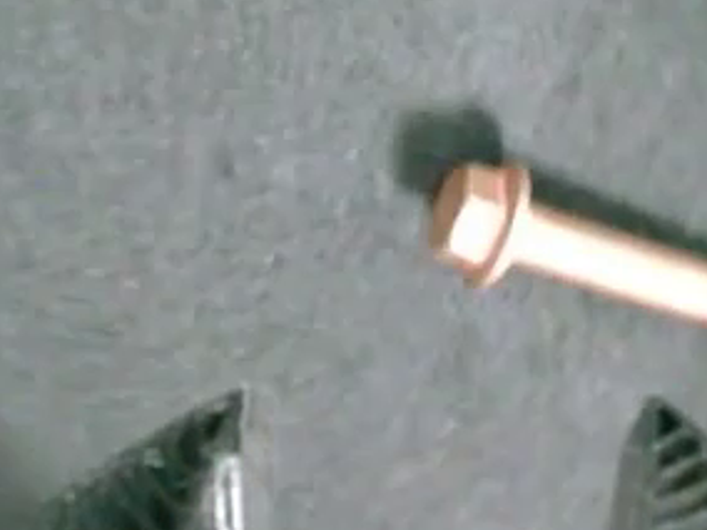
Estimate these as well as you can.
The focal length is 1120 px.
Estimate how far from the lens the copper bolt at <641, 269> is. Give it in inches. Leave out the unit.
7.0

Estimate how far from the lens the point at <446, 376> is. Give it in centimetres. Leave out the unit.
19.4

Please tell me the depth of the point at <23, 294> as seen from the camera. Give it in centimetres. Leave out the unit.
18.9

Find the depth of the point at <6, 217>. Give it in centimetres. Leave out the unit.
18.2

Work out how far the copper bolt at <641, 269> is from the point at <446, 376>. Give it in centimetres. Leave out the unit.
3.8

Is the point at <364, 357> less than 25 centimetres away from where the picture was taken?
yep

